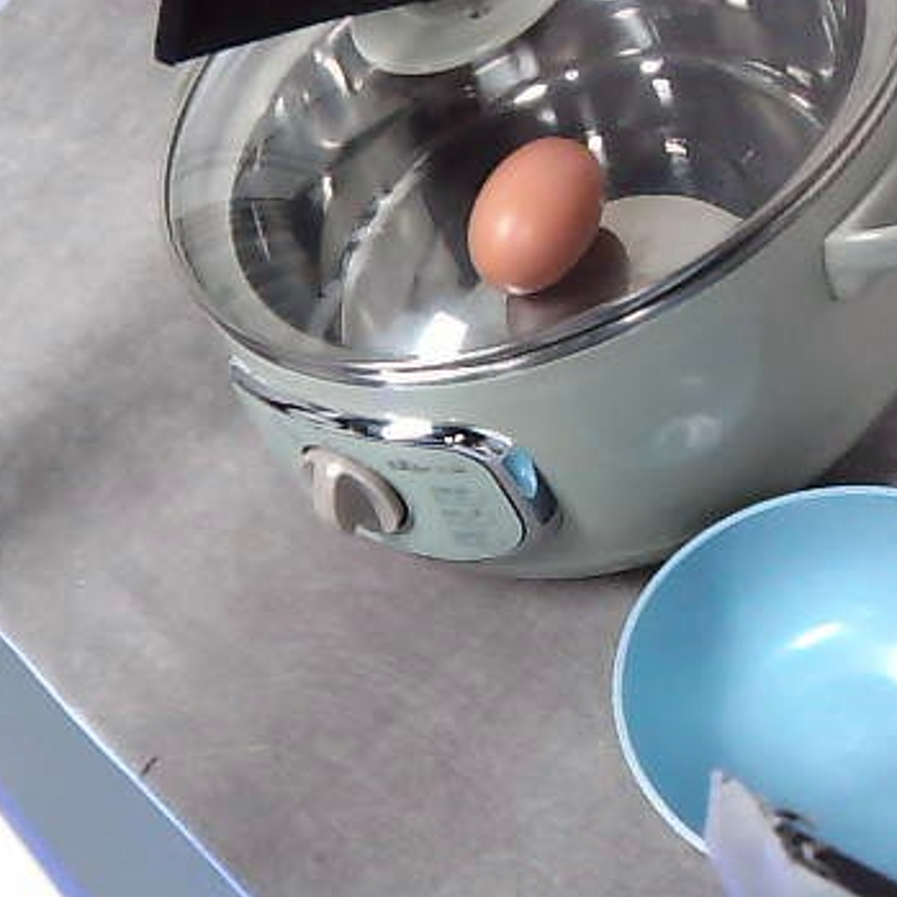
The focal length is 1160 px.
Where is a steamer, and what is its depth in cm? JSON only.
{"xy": [643, 435], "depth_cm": 32.8}
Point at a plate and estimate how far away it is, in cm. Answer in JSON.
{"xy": [864, 677], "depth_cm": 35.2}
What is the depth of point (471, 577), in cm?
44.4
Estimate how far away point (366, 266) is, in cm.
45.8
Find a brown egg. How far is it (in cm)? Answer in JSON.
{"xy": [538, 214], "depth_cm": 39.6}
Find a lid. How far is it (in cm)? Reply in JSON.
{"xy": [340, 173], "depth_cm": 45.2}
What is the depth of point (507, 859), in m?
0.39
